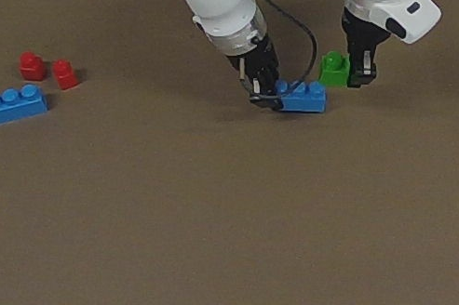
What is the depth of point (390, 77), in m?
1.08
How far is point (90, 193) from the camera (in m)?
0.93
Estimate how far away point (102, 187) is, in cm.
93.7
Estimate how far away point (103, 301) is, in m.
0.83
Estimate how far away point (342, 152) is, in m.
0.98
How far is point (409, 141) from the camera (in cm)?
99.4
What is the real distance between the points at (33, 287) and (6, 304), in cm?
4.1
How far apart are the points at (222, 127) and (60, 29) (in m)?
0.40
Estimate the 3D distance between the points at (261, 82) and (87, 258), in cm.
37.8
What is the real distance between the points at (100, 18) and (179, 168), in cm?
38.0
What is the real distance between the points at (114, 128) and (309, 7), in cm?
45.7
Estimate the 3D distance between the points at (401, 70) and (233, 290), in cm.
50.9
